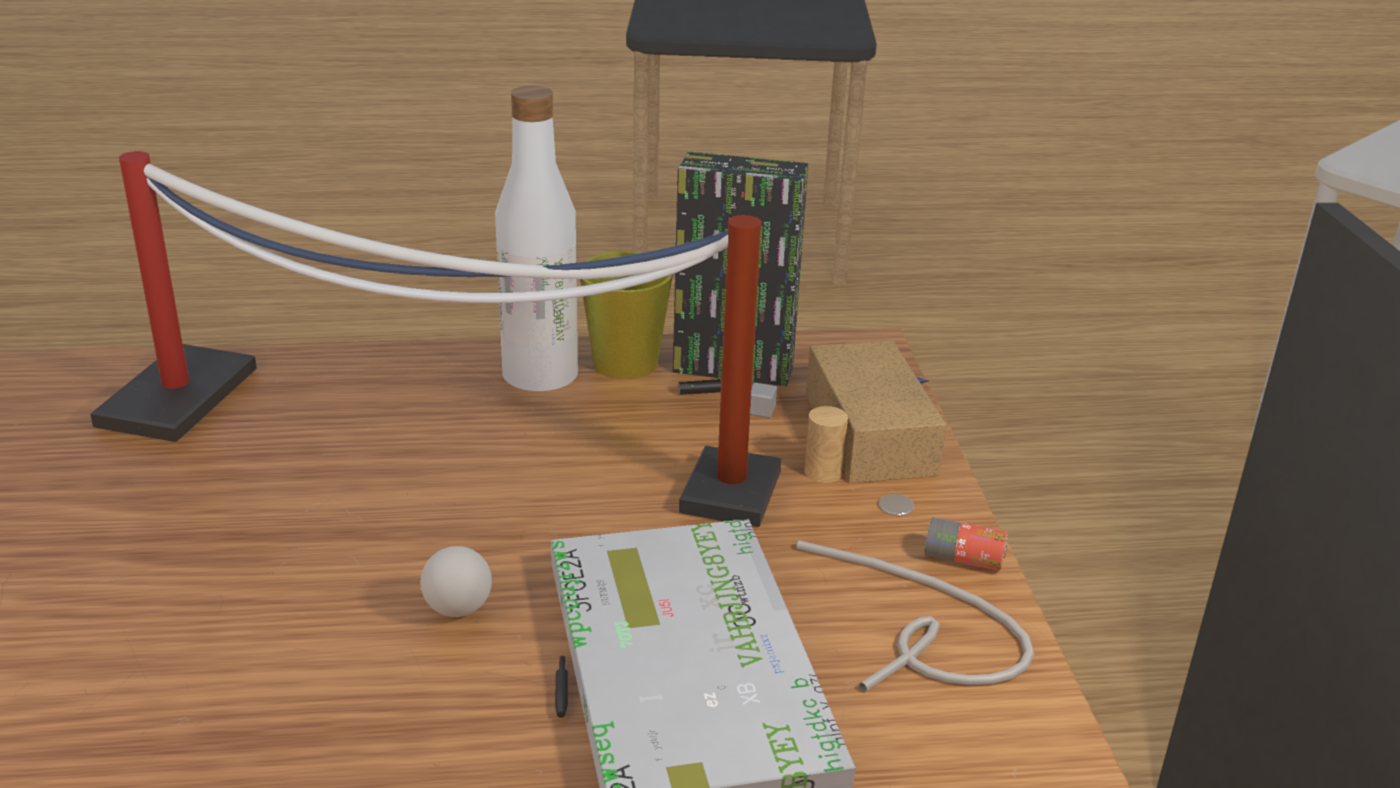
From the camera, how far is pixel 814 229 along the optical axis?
2885 millimetres

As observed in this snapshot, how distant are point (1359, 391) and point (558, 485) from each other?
2.180ft

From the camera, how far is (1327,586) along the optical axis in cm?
121.0

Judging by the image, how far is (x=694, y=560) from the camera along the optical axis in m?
0.888

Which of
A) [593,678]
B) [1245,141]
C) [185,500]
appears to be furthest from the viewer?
[1245,141]

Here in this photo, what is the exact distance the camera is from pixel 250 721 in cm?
78.2

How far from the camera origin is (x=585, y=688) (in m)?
0.784

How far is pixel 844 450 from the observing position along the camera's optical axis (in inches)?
39.43

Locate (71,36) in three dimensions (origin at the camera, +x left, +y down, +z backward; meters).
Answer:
(1.719, -0.978, -3.848)

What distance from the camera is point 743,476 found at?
97.2cm

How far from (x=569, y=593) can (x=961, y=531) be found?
25.8 centimetres

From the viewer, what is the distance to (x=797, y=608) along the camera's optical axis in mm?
882

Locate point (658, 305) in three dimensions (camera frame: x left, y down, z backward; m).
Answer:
(0.032, -0.069, -1.091)

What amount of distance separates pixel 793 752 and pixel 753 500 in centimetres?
24.0

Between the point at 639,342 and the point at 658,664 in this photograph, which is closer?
the point at 658,664

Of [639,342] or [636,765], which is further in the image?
[639,342]

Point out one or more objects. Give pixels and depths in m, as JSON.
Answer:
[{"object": "cylinder", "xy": [825, 444], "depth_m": 0.987}, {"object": "plug", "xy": [561, 689], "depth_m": 0.801}]

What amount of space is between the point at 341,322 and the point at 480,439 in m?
1.517
